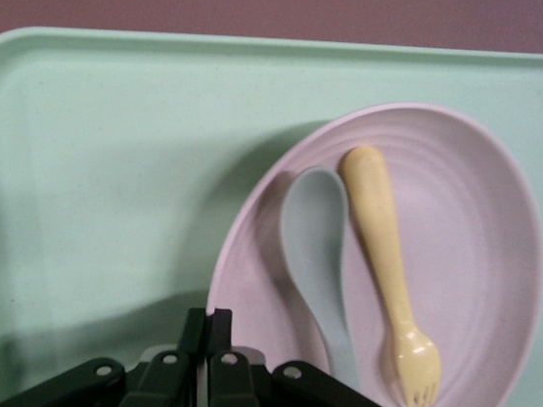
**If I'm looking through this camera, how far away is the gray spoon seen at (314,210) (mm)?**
178 mm

